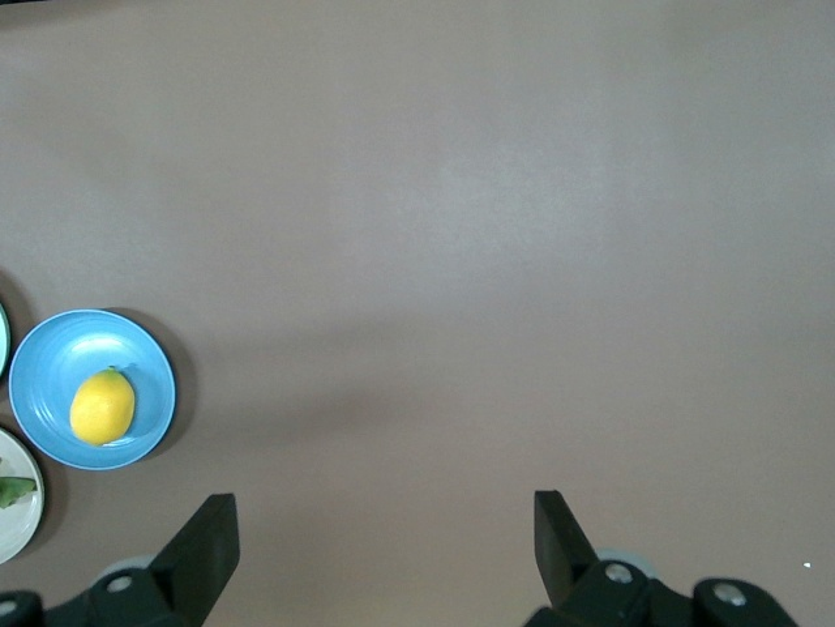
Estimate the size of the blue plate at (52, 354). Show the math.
Real size ≈ 20.0 cm
Opposite edges: (9, 389), (176, 389)
Size in pixels = 176 - 9 = 167 px
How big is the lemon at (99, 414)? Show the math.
Real size ≈ 8.6 cm
Opposite edges: (86, 442), (120, 373)
Size in pixels = √((120 - 86)² + (442 - 373)²) = 77 px
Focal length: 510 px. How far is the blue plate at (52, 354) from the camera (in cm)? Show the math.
Distance = focal length × real size / size in pixels = 510 × 20.0 / 167 = 61.1 cm
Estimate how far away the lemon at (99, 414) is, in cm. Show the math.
Distance = focal length × real size / size in pixels = 510 × 8.6 / 77 = 57.0 cm
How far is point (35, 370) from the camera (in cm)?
61.6
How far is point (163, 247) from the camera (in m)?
0.616
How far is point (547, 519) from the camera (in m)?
0.133
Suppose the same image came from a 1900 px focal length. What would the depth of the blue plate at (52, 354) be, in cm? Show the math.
Distance = focal length × real size / size in pixels = 1900 × 20.0 / 167 = 227.5 cm
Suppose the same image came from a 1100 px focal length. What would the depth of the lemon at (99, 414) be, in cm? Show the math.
Distance = focal length × real size / size in pixels = 1100 × 8.6 / 77 = 122.9 cm
